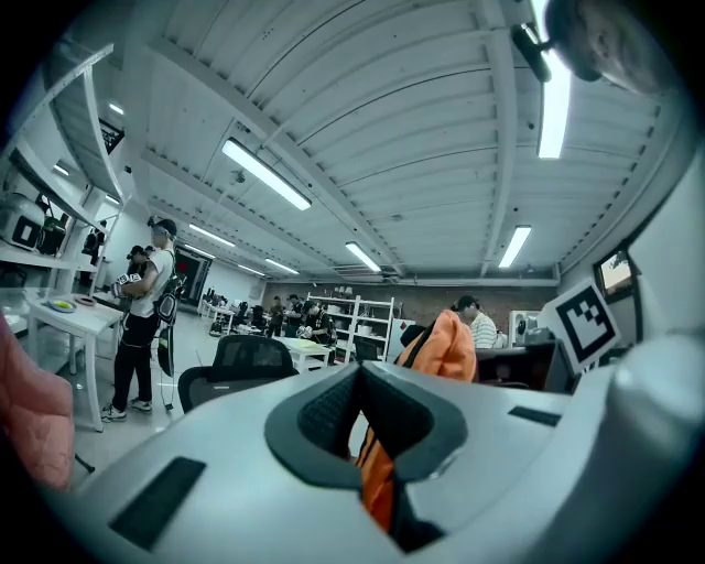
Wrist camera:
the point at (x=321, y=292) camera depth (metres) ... 5.01
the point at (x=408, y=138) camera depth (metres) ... 1.25
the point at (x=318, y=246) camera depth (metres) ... 3.94
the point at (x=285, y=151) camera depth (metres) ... 1.38
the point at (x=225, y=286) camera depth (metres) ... 4.40
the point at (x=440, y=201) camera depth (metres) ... 1.92
